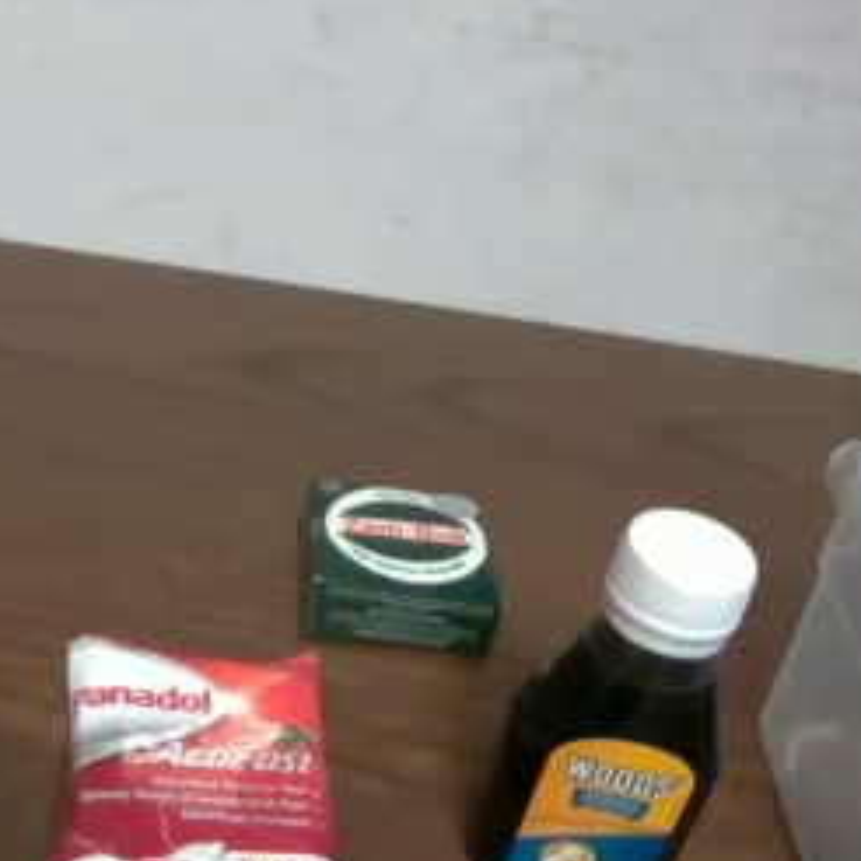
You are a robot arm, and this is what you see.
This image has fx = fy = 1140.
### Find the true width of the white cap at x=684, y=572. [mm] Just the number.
28

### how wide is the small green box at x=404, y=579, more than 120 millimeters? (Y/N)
N

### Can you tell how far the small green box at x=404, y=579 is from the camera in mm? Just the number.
366

